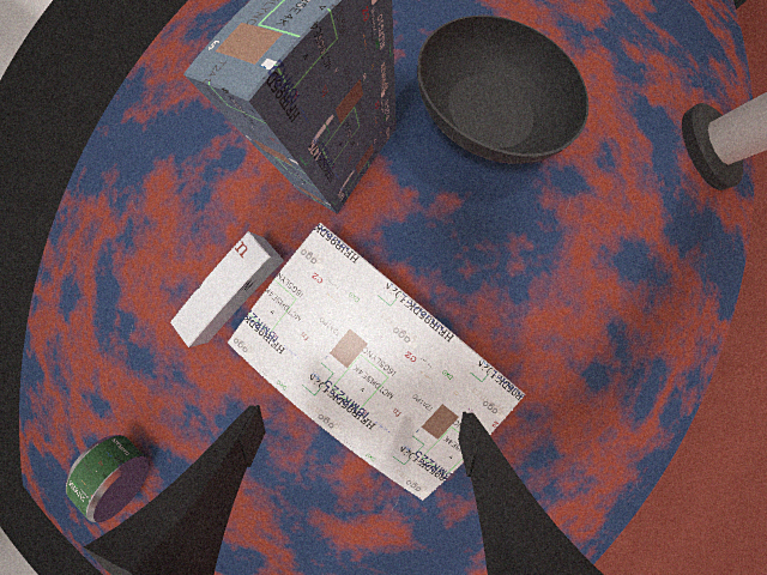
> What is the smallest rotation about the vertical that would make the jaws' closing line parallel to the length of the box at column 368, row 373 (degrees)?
39
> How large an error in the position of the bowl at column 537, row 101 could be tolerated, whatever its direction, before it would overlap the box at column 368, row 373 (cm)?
8.9
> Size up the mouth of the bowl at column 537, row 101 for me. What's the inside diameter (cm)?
11.1
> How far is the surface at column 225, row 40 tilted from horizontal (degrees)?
0
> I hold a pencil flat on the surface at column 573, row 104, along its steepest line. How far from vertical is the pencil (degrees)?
15
